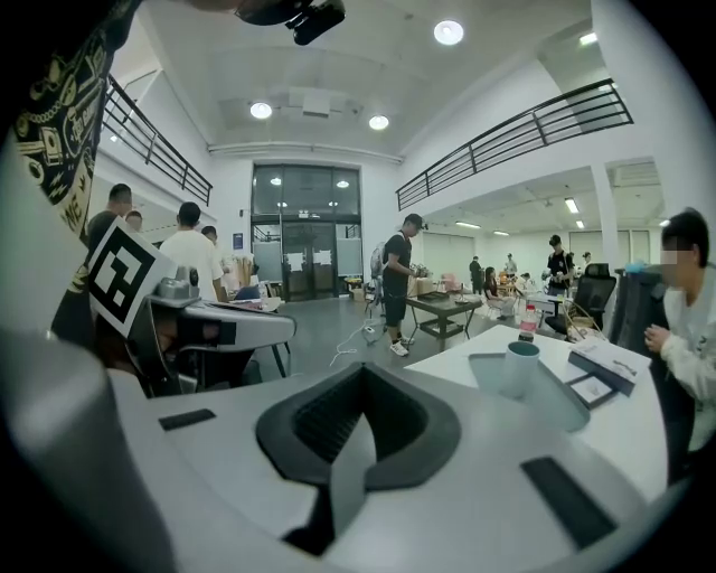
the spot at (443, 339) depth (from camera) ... 1.51 meters
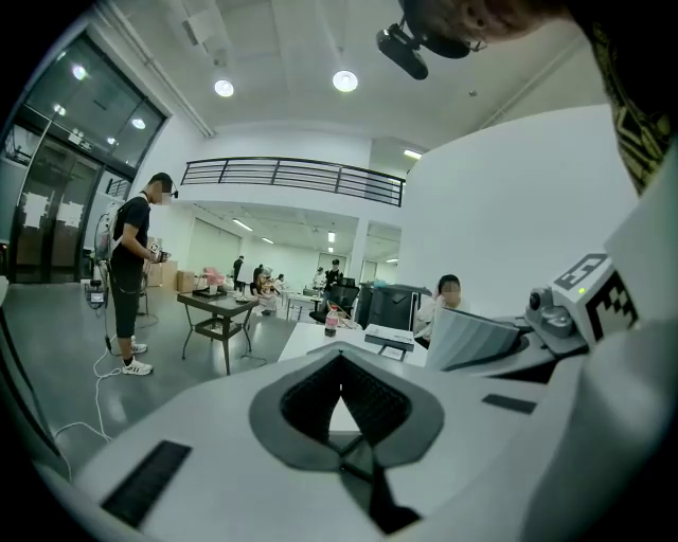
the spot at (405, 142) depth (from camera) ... 3.36 meters
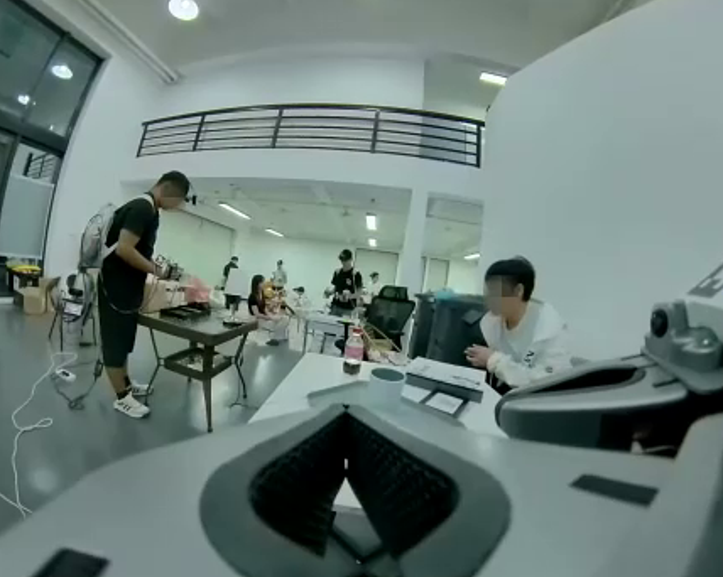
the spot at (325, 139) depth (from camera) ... 3.36 meters
